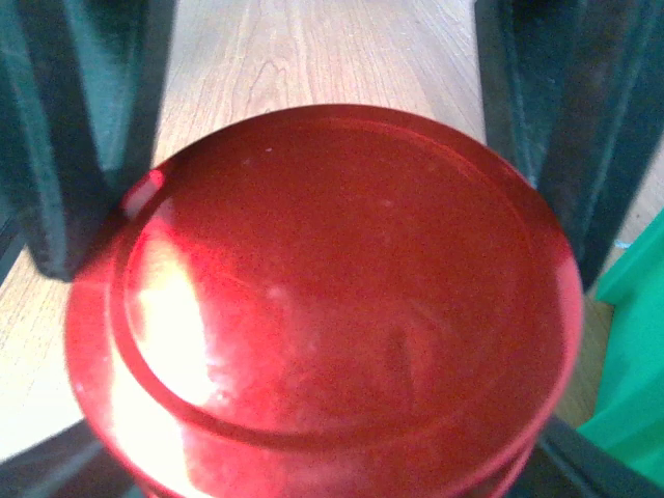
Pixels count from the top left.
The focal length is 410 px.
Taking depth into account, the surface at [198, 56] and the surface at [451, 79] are 22.5 cm apart.
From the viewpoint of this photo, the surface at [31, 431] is 15.0 cm away.
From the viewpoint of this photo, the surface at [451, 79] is 34.7 cm away.
